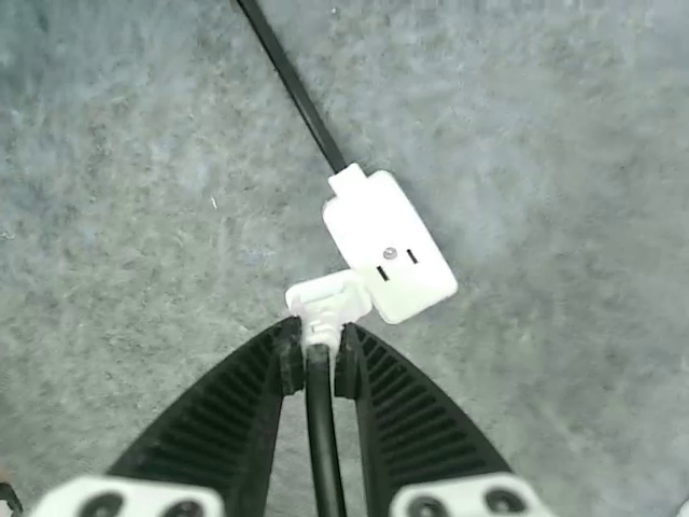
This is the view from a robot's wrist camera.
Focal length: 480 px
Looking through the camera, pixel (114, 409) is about 22.1 cm away.
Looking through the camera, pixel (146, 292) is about 19.5 cm away.
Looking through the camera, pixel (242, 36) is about 15.7 cm away.
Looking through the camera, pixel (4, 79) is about 16.1 cm away.
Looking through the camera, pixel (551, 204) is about 18.3 cm away.
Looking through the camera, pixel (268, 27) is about 15.6 cm away.
